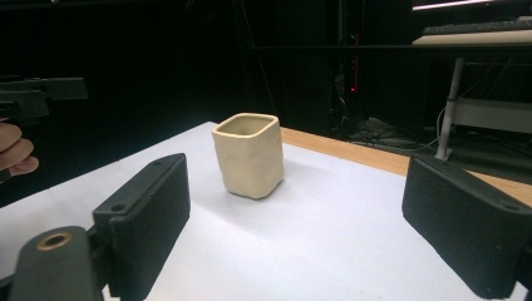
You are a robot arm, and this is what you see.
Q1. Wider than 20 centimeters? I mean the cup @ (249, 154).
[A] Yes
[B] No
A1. [B]

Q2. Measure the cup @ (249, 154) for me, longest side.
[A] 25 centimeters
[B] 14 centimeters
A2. [B]

